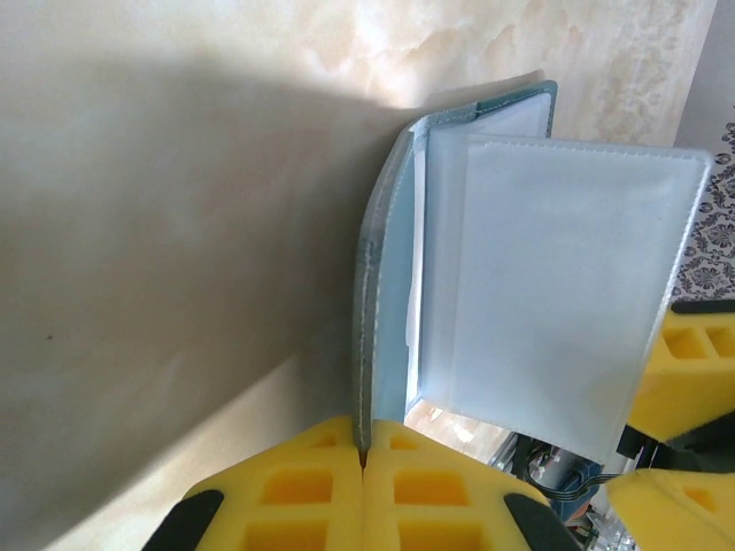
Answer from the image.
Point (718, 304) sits 142 millimeters from the camera.
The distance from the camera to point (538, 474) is 408 millimeters.
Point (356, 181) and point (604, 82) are 195 millimeters apart.
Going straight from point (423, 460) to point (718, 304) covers 126 millimeters.
